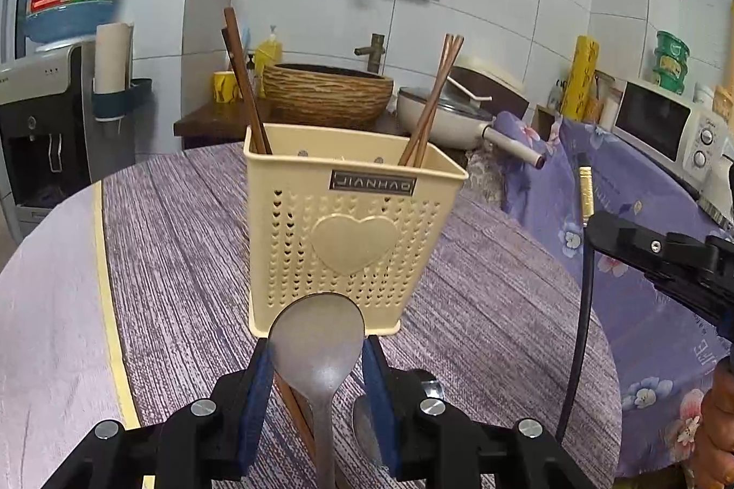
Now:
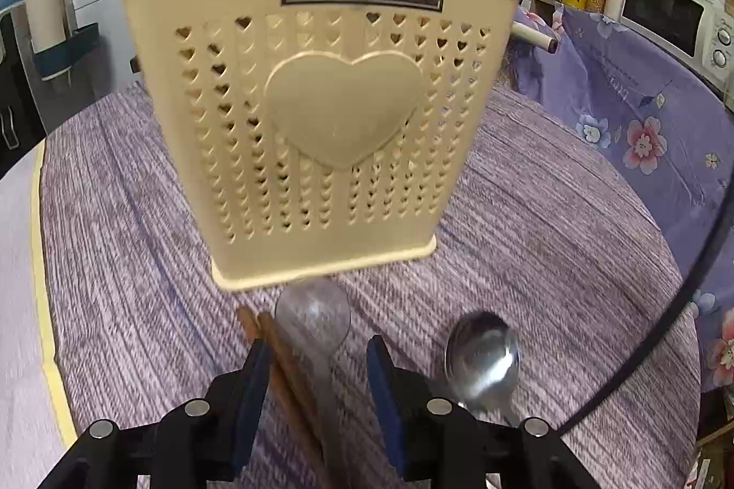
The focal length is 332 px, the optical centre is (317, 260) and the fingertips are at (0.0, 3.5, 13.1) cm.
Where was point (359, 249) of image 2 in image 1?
[348, 323]
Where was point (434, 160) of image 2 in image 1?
[400, 275]
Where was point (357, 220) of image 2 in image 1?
[349, 305]
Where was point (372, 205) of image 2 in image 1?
[359, 297]
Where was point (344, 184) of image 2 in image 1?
[344, 283]
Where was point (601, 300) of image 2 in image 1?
[523, 376]
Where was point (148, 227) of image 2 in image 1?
[201, 284]
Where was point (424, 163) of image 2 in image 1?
[394, 276]
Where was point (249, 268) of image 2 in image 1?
[277, 323]
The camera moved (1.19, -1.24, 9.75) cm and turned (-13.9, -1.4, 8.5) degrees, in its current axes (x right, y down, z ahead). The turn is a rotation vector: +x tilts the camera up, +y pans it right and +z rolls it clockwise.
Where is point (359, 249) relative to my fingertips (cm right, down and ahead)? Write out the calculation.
Same point in image 1: (348, 323)
Lens distortion: too large to triangulate
Depth ≈ 17.4 cm
Right of the camera = (x - centre x) · depth / focal length = (359 - 317) · 17.4 / 332 = 2.2 cm
Down from the camera = (y - centre y) · depth / focal length = (249 - 260) · 17.4 / 332 = -0.6 cm
From the fingertips = (right, down, depth) - fingertips = (2.2, -0.6, 17.4) - (0.0, 3.5, 13.1) = (2.2, -4.1, 4.3) cm
If I closed now, would that point be between the fingertips? no
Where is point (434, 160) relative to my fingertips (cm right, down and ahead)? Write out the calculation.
Same point in image 1: (400, 275)
Lens distortion: too large to triangulate
Depth ≈ 13.7 cm
Right of the camera ≈ 5.2 cm
Down from the camera ≈ -4.5 cm
From the fingertips = (right, down, depth) - fingertips = (5.2, -4.5, 13.7) - (0.0, 3.5, 13.1) = (5.2, -8.0, 0.6) cm
If I closed now, would that point be between the fingertips? no
